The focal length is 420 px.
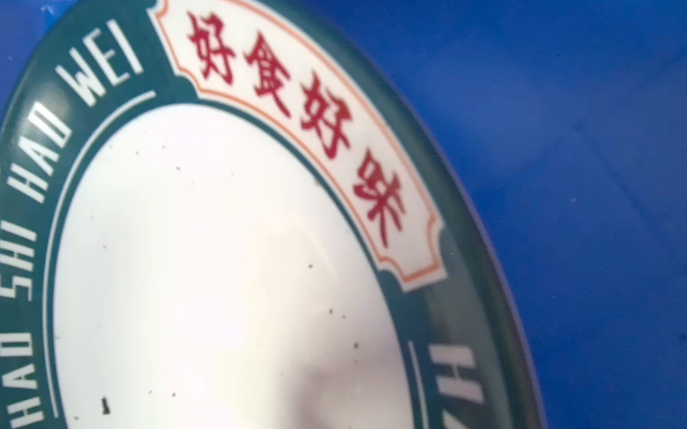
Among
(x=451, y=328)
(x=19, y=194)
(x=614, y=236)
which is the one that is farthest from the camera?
(x=19, y=194)

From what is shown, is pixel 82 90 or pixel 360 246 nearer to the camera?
pixel 360 246

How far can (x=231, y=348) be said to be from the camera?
11.4cm

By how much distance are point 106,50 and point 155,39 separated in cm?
2.0

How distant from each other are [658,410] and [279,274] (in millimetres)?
90

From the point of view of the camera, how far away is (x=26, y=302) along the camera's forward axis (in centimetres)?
15.2

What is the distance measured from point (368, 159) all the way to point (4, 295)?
0.15 m

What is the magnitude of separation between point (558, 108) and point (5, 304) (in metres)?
0.18

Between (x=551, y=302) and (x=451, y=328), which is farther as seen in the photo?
(x=551, y=302)

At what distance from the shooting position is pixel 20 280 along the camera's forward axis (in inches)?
5.96

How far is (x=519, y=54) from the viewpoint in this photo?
0.09m

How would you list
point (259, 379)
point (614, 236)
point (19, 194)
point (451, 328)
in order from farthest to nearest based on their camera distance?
point (19, 194) > point (259, 379) > point (614, 236) > point (451, 328)

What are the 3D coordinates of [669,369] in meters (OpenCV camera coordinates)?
(0.070, 0.031, 0.084)

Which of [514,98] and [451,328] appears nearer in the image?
[451,328]

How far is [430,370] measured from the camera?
74 millimetres

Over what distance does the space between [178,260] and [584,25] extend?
112 mm

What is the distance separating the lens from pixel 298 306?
102 mm

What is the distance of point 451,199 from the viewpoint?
6.3 centimetres

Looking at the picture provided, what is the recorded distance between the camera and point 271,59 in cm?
8.7

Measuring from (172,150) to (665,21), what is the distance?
11.3 cm

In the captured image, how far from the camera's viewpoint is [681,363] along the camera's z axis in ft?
0.27

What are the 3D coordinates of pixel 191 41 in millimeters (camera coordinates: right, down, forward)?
(-34, -36, 100)

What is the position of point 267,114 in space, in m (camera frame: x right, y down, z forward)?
(-0.016, -0.019, 0.093)
